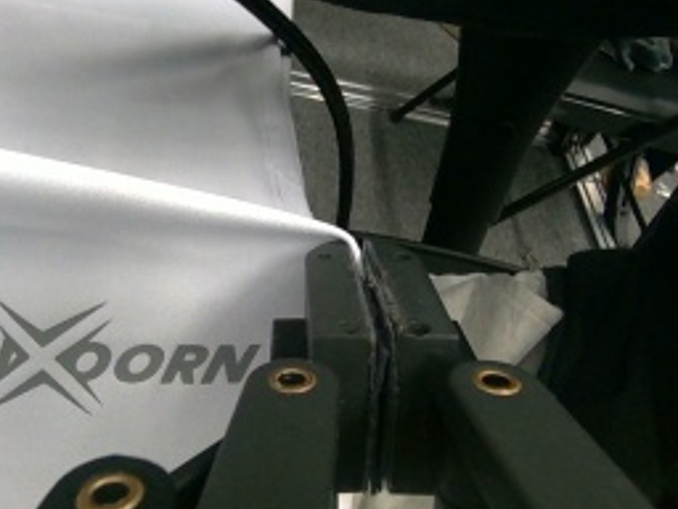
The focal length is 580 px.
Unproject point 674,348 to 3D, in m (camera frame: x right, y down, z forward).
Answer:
(0.147, 0.041, 0.261)

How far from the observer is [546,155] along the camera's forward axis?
143.8cm

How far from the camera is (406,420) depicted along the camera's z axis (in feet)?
0.269

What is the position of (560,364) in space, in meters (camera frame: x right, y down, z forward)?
(0.102, 0.051, 0.273)

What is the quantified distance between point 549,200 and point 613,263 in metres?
1.098

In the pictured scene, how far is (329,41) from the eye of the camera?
1.542 metres

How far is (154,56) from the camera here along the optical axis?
0.270m

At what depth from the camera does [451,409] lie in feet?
0.234

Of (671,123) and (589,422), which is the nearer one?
(589,422)

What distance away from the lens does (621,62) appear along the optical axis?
927 millimetres

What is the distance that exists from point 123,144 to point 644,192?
1379mm

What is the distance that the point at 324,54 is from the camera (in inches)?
59.22

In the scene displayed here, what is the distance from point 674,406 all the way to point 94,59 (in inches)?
11.50

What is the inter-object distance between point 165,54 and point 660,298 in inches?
10.49

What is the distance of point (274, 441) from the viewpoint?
0.061m

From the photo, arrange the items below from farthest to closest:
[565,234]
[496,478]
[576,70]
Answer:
[565,234] → [576,70] → [496,478]

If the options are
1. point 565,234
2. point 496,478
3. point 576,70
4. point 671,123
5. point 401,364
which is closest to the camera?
point 496,478

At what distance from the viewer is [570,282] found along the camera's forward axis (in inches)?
12.26

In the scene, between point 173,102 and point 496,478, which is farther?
point 173,102

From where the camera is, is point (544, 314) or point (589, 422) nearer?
point (589, 422)

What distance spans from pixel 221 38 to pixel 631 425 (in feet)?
0.852

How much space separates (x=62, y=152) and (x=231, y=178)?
6.8 centimetres

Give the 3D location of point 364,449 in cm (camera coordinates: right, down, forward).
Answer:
(0.3, 2.8, 8.2)
